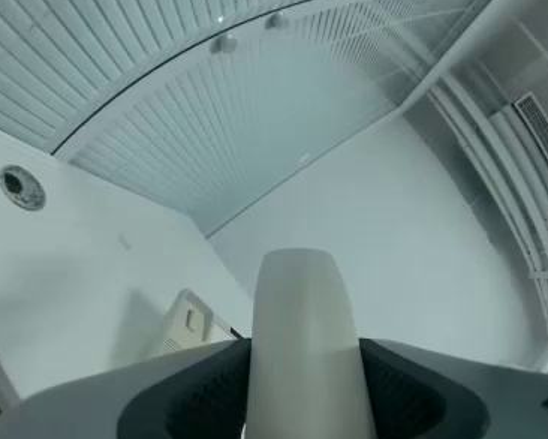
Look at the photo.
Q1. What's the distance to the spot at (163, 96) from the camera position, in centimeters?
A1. Around 38.6 centimetres

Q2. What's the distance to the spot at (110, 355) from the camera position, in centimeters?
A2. Around 18.4 centimetres

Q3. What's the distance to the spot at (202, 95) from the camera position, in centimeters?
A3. Around 44.9 centimetres

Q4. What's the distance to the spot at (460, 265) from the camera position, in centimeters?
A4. Around 151.9 centimetres

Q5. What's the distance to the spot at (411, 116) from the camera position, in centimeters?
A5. Around 172.1 centimetres

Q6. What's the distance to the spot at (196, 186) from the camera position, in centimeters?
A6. Around 78.3 centimetres

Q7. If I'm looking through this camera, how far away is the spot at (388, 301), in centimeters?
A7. Around 140.4 centimetres

